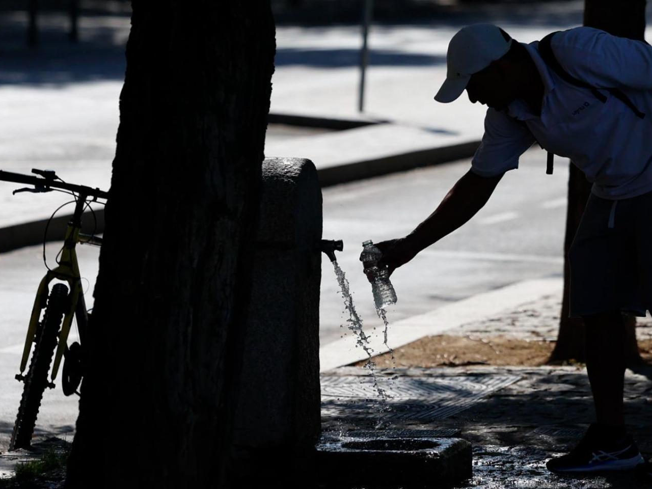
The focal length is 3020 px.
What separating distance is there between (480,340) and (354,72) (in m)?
34.0

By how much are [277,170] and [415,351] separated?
6036 millimetres

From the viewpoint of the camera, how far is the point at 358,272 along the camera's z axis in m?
20.6

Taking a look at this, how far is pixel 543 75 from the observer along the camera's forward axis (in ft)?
30.7

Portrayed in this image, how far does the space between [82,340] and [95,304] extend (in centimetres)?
391

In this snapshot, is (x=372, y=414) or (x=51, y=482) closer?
(x=51, y=482)

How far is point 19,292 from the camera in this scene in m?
19.1

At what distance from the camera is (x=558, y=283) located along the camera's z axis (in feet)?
65.0

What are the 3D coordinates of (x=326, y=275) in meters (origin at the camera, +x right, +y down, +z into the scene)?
(0.01, 0.22, 21.67)

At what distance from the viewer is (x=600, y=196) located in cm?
990

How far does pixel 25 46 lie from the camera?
58.1 meters

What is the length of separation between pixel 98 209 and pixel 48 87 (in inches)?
808

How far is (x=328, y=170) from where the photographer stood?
29.7m

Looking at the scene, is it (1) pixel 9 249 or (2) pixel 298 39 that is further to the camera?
(2) pixel 298 39

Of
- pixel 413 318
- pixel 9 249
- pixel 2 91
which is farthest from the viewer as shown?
pixel 2 91

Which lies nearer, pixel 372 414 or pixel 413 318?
pixel 372 414

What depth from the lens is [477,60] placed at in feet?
30.2

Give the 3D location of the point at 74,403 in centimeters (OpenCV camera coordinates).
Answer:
(-118, 75, 1421)

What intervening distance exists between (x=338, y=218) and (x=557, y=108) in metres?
16.0

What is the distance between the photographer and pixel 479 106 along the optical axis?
42.5m

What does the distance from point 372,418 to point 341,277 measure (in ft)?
6.15

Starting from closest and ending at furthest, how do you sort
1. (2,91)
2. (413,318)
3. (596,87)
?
(596,87), (413,318), (2,91)

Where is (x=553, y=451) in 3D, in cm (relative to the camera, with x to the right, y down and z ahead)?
(82, 74, 1082)
